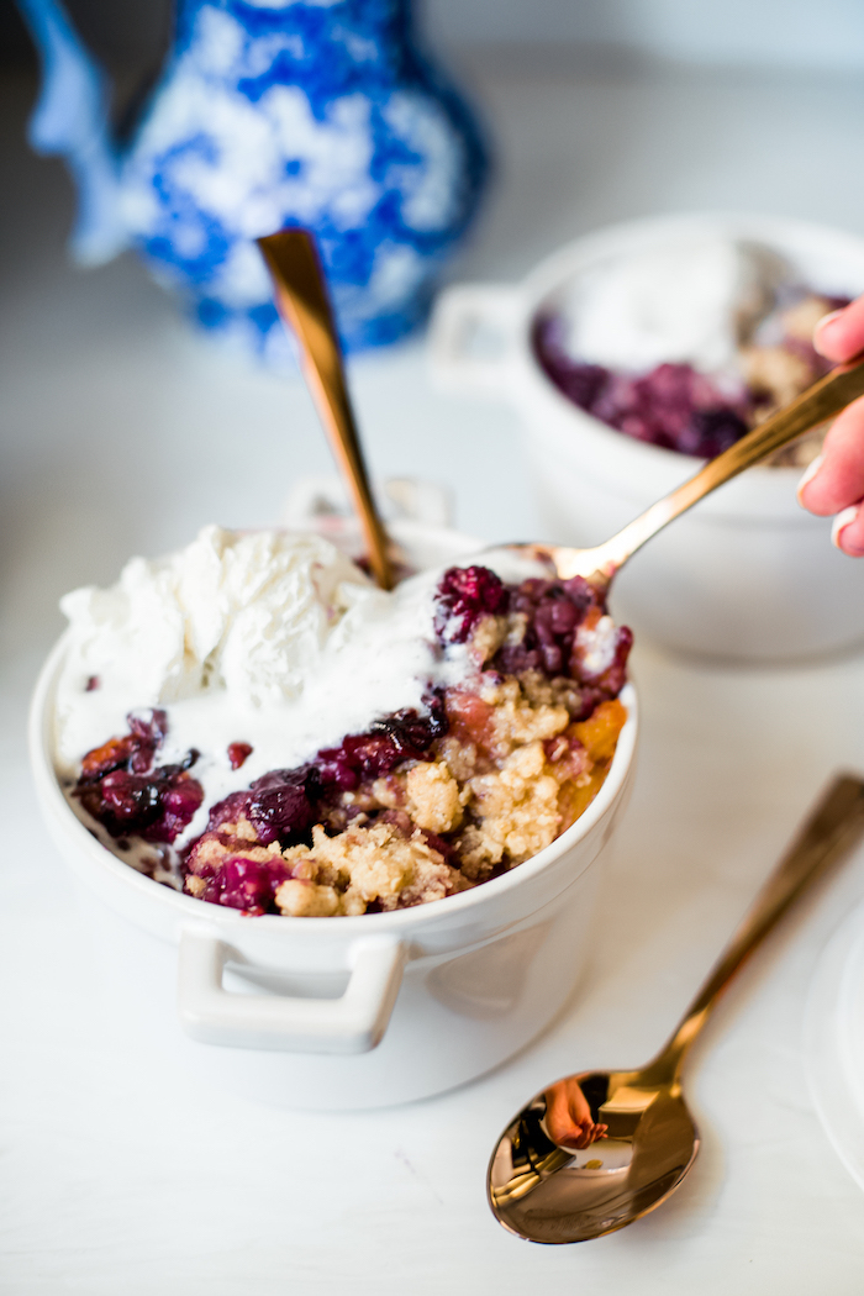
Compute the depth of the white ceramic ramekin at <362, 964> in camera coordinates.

25.3 centimeters

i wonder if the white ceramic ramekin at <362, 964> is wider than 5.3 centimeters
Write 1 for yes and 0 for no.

1

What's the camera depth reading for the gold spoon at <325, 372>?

33.6 centimeters

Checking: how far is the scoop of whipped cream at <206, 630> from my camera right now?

29.3 centimeters

